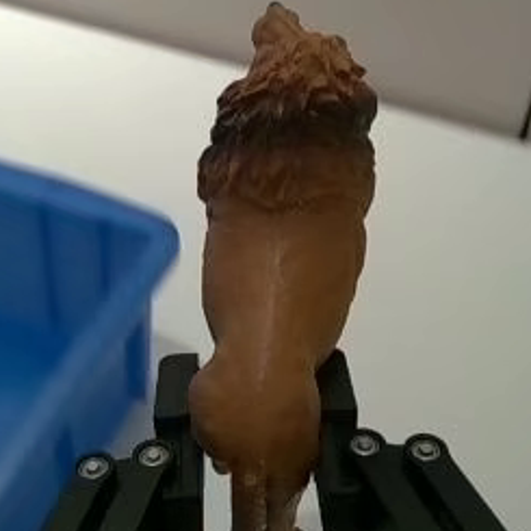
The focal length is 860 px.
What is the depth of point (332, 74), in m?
0.158
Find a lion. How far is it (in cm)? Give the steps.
Pixel: (274, 272)
Endpoints: (202, 277), (356, 283)
Size in pixels = sqrt((356 - 202)^2 + (283 - 277)^2) = 154 px
True size: about 2.9 cm
Distance = focal length * true size / size in pixels = 860 * 2.9 / 154 = 16.2 cm
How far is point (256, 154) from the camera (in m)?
0.159
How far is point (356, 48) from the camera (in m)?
0.490
